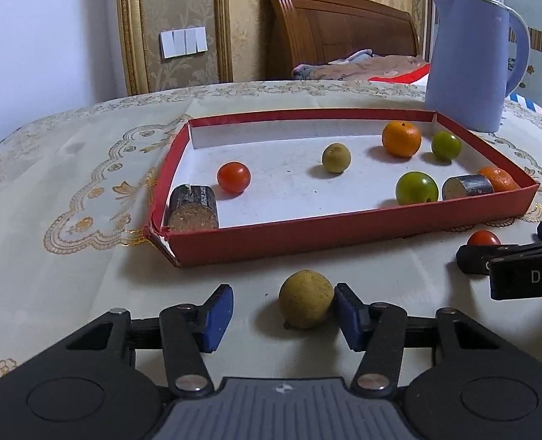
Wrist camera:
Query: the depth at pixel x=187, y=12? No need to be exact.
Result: 0.81 meters.
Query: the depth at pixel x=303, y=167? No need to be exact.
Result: 0.29 meters.
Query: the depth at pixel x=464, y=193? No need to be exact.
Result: 0.20 meters.
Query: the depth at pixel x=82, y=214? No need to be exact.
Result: 0.24 meters.
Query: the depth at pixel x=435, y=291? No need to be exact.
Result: 0.17 meters.
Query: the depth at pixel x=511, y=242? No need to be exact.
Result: 0.20 meters.
